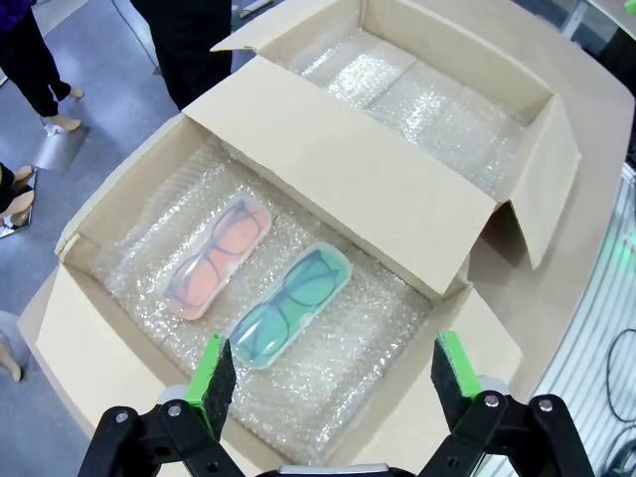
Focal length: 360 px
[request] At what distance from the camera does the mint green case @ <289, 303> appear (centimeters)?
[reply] Around 38.1 cm
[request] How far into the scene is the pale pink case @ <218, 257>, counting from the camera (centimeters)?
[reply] Around 43.2 cm
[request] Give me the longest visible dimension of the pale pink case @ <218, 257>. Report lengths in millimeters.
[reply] Around 173 mm
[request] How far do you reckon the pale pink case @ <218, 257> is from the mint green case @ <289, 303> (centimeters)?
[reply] Around 11.5 cm
